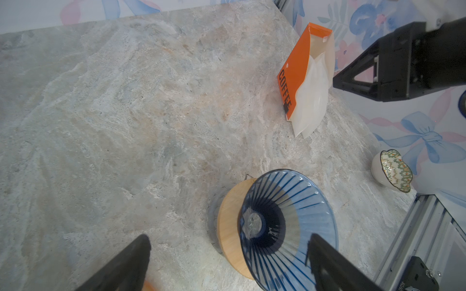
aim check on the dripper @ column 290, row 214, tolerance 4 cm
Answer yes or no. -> No
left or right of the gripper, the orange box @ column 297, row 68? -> Right
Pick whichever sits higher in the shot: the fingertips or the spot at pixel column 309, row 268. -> The fingertips
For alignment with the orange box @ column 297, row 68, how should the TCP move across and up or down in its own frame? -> Right: 14.9 cm; up: 7.5 cm
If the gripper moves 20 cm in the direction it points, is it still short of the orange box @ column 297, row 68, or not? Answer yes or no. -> Yes
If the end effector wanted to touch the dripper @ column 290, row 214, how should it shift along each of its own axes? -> Right: 7.0 cm; down: 5.7 cm; forward: 7.1 cm
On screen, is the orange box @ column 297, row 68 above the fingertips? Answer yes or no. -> Yes
